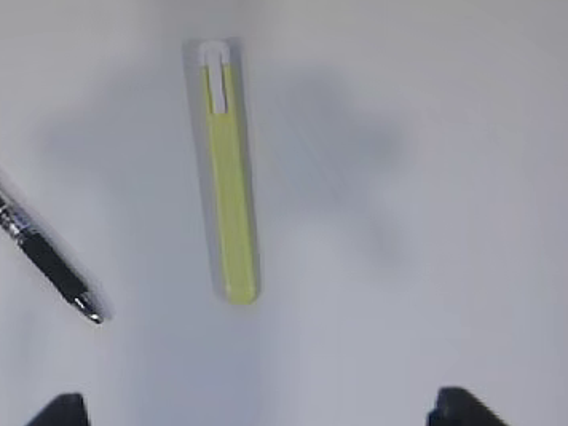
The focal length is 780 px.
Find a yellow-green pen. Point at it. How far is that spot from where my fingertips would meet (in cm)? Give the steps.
Where the fingertips would meet: at (252, 412), depth ≈ 12.1 cm
Yellow-green pen: at (227, 144), depth ≈ 37.5 cm
Ahead = object depth - fingertip depth = 37.5 - 12.1 = 25.4 cm
Right of the fingertips ≈ -1.4 cm
Down from the fingertips ≈ -7.5 cm
Total distance = √(ahead² + right² + down²) = √(25.4² + (-1.4)² + (-7.5)²) = 26.5 cm
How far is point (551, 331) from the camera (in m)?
0.366
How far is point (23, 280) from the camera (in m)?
0.390
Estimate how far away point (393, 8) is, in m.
0.383
